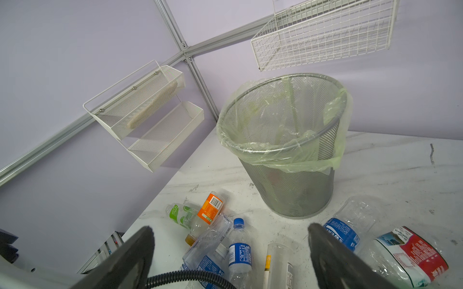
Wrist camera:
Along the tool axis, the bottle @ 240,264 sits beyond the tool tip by 153 millimeters.
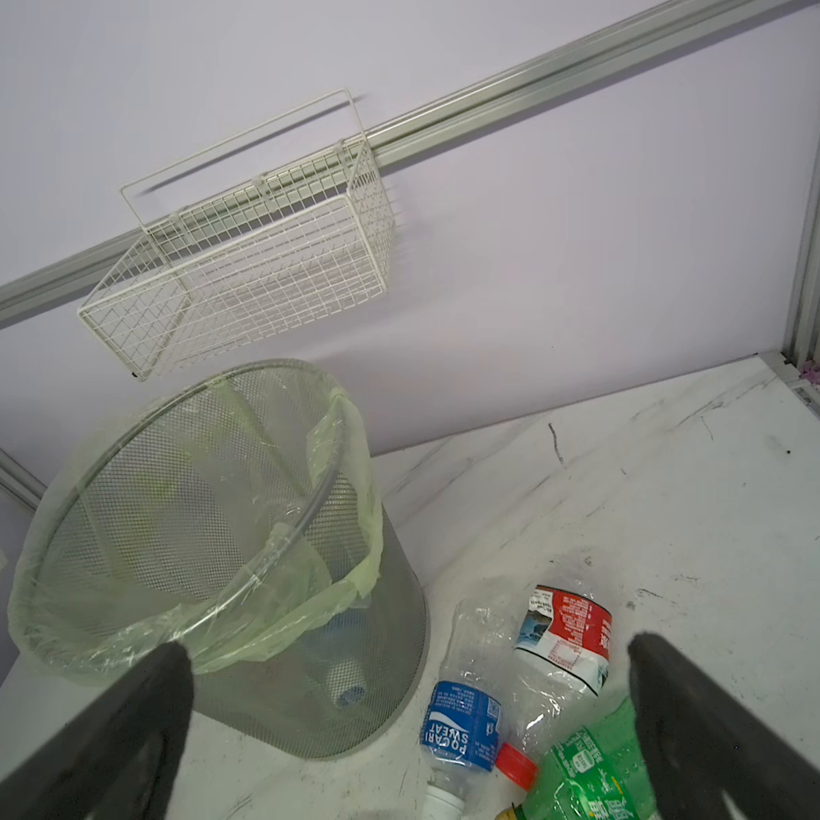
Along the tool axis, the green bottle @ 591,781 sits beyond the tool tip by 115 millimeters.
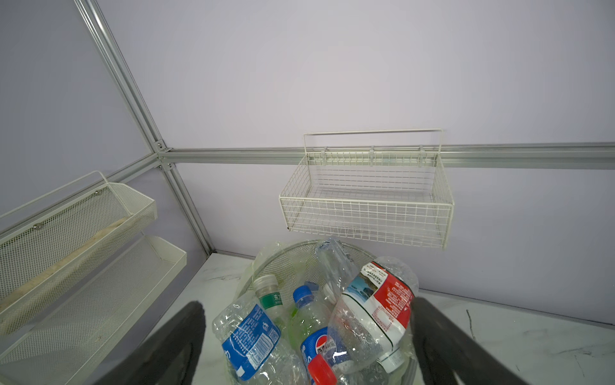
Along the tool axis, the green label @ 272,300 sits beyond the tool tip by 171 millimeters.
